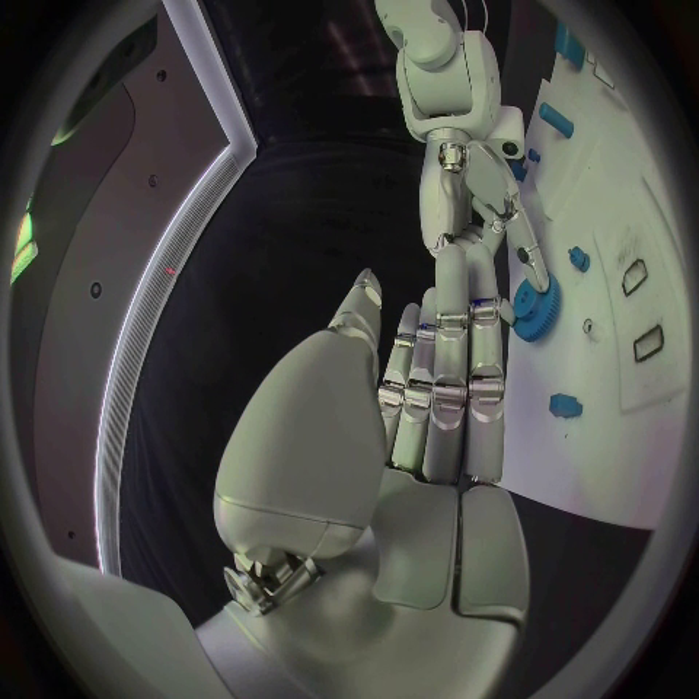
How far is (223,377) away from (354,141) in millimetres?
1286

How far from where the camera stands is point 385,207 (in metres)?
0.773

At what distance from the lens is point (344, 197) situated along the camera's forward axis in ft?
2.747

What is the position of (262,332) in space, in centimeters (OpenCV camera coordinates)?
(-35.1, -5.3, 71.4)

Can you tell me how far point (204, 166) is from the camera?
88.0 centimetres

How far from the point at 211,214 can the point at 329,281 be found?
110.9 cm

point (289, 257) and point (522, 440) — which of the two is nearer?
point (522, 440)

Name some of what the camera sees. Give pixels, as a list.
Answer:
- round blue toothed gear (536, 309)

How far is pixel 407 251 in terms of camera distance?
69.4cm

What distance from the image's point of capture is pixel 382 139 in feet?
3.078

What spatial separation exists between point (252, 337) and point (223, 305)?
257mm

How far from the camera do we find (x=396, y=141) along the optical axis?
35.66 inches

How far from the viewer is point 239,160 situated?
3.595 ft

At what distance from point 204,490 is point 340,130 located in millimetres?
1728

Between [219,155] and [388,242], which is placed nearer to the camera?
[388,242]

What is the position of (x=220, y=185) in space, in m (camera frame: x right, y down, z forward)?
(-0.953, -0.940, 1.033)

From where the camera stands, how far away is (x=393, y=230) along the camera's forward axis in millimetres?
729

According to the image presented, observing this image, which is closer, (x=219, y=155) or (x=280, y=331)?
(x=280, y=331)
